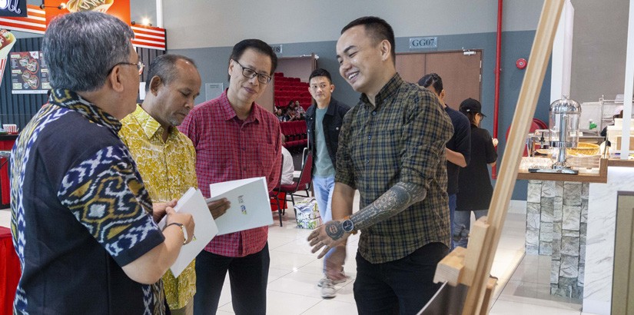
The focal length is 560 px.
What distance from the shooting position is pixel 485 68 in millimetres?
9109

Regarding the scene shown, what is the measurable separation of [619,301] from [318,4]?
808 centimetres

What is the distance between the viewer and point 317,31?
10406mm

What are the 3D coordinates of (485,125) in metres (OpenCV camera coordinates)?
(2.77, -0.52, 9.16)

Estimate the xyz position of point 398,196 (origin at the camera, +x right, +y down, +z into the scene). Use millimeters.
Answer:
(264, 126, 1808)

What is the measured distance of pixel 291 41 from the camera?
1065 centimetres

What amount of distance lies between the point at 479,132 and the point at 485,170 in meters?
0.37

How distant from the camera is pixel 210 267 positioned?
2.51 meters

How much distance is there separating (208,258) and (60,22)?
1458mm

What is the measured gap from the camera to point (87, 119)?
4.07 ft

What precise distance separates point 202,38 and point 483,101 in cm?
586

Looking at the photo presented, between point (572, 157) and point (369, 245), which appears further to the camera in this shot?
point (572, 157)

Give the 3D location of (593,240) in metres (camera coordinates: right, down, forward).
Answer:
(2.04, 0.61, 4.10)

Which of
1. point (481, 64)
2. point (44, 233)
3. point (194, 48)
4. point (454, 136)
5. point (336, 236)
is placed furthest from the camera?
point (194, 48)

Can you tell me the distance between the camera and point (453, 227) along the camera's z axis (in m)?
4.71

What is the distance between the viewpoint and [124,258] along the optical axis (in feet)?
3.92

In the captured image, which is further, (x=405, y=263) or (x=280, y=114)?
(x=280, y=114)

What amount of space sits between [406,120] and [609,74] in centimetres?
917

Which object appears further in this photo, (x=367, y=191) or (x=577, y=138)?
(x=577, y=138)

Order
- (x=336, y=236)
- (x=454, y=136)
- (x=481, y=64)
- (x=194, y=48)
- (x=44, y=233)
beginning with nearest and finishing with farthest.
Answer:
(x=44, y=233) → (x=336, y=236) → (x=454, y=136) → (x=481, y=64) → (x=194, y=48)

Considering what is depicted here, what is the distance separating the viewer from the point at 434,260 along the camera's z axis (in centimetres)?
195

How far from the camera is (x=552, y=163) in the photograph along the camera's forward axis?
5062 mm

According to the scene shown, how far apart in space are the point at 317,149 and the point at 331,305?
1416 mm
